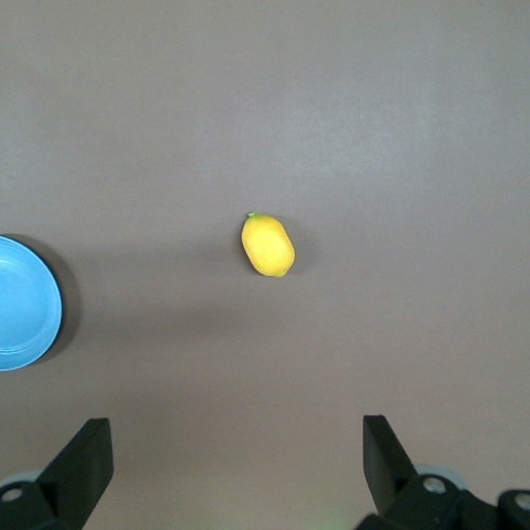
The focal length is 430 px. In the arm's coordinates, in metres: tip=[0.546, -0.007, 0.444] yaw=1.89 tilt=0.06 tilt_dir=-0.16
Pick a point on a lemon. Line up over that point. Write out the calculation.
Lemon: pixel (267, 246)
Where the gripper would land: (263, 263)
Error right in the image ≈ 0.006 m
Error up in the image ≈ 0.021 m
Image right, in the arm's axes = (cos(yaw), sin(yaw)) = (cos(1.89), sin(1.89)) = (-0.314, 0.949)
Image up, in the arm's axes = (-sin(yaw), cos(yaw)) = (-0.949, -0.314)
Move = error right * image right + error up * image up = 0.006 * (-0.314, 0.949) + 0.021 * (-0.949, -0.314) = (-0.022, -0.001) m
New position = tip + move = (0.546, -0.007) + (-0.022, -0.001) = (0.524, -0.008) m
Length of the move = sqrt((-0.022)^2 + (-0.001)^2) = 0.022 m
Lined up before moving (within 0.02 m)? 0.022 >= 0.02, so no
